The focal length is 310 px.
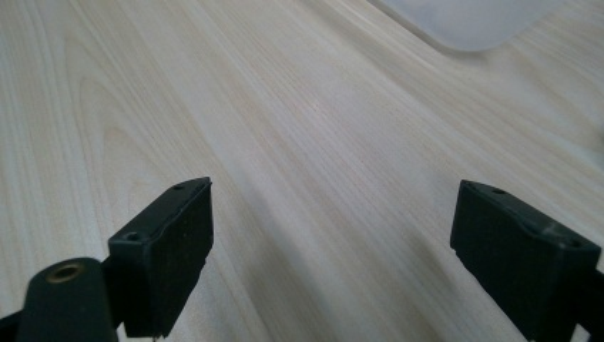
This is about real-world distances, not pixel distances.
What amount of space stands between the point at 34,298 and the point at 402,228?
0.354ft

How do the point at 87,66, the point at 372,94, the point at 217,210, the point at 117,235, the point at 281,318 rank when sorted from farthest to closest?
1. the point at 87,66
2. the point at 372,94
3. the point at 217,210
4. the point at 281,318
5. the point at 117,235

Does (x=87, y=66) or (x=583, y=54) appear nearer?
(x=583, y=54)

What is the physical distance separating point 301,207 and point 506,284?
74 millimetres

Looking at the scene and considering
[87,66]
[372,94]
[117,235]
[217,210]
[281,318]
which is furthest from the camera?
[87,66]

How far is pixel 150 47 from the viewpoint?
179 mm

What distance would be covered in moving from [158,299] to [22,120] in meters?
0.161

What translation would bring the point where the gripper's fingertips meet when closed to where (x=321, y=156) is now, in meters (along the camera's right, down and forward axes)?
(0.000, -0.013, 0.025)

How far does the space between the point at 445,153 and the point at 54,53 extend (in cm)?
22.5

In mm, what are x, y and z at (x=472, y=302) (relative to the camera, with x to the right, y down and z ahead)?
(59, 46, 106)

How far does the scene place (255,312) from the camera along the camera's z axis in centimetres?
11.0

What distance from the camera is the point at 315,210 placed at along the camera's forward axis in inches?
4.95

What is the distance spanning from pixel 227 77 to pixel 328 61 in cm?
5.4

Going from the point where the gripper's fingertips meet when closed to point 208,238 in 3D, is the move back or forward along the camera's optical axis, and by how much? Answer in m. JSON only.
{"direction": "back", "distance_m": 0.021}

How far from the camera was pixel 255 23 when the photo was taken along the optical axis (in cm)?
18.1

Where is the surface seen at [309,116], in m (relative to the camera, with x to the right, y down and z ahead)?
(0.004, -0.026, 0.147)

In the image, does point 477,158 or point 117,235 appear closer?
point 117,235

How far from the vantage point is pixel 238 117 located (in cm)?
15.0

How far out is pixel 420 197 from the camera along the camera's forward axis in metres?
0.125

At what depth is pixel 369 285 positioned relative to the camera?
111 millimetres

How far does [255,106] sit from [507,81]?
12.2 cm

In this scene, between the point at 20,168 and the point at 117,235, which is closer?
the point at 117,235

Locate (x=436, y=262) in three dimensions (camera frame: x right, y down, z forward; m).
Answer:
(0.049, 0.034, 0.113)

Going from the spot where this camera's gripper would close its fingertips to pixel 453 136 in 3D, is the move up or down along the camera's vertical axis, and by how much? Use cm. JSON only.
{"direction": "up", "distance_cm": 2.2}

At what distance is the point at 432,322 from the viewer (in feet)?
0.342

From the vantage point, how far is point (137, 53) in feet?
0.583

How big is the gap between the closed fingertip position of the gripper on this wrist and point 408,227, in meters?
0.036
